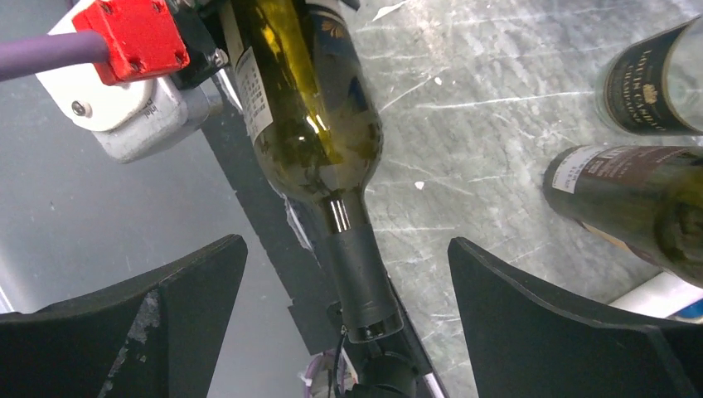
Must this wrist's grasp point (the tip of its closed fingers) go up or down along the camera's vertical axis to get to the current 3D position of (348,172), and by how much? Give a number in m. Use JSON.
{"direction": "up", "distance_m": 0.032}

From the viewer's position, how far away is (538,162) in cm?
35.7

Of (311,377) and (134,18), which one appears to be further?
(311,377)

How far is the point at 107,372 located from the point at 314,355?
1.279 feet

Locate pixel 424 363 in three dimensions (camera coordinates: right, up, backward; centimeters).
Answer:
(7.6, -19.0, -41.0)

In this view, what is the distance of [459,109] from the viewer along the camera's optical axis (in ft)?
1.19

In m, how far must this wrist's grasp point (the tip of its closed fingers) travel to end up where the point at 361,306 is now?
0.05

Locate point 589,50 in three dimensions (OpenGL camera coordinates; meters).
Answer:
(0.217, 0.138, -0.334)

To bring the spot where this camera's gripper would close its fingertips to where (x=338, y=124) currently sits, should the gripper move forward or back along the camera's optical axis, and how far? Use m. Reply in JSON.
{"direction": "forward", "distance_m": 0.034}

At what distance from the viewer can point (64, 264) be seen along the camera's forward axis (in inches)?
18.55

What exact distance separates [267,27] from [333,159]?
76 millimetres

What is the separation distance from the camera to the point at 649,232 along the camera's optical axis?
0.636 ft

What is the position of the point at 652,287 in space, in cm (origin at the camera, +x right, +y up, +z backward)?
(28.1, -8.6, -33.9)

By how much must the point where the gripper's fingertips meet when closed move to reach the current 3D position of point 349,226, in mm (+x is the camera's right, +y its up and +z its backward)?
(1, 4, -34)

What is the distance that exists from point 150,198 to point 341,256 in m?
0.35

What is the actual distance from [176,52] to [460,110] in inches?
12.11

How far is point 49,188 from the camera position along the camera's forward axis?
45.5 centimetres

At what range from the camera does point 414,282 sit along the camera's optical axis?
0.40 meters

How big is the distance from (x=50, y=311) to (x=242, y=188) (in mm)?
345

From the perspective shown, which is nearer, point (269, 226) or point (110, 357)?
point (110, 357)

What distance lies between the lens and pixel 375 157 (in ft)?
0.64

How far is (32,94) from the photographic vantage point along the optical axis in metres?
0.43

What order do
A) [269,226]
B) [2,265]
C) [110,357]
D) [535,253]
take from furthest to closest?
[2,265] > [269,226] > [535,253] > [110,357]

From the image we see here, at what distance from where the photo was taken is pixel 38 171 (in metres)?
0.45

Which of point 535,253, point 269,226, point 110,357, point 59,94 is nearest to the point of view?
point 110,357

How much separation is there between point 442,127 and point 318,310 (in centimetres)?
24.7

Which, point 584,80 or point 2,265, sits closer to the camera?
point 584,80
